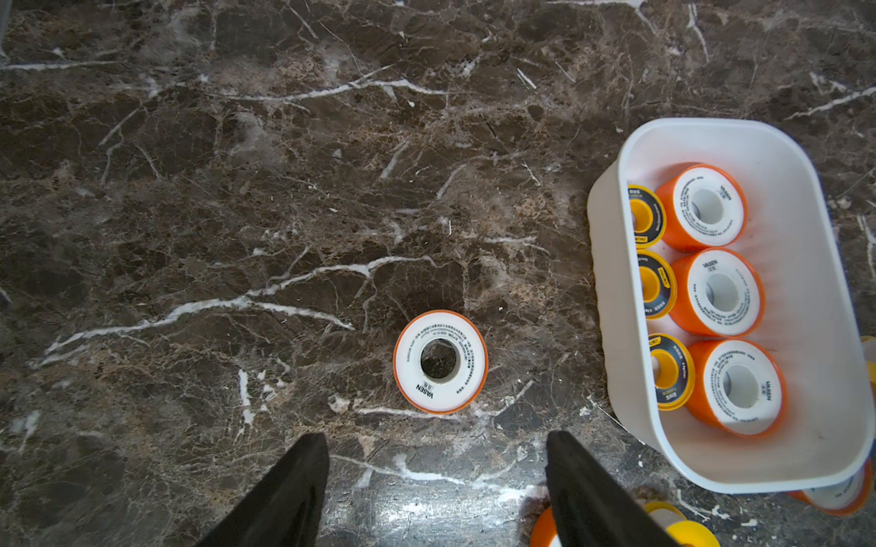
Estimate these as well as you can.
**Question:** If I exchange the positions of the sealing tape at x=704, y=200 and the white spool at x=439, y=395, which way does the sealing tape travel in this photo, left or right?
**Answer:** left

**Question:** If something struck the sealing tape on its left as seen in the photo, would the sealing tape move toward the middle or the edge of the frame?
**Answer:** the edge

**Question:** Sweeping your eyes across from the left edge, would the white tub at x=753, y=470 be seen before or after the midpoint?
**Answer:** after

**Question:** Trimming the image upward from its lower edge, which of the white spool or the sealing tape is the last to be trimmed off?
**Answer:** the sealing tape

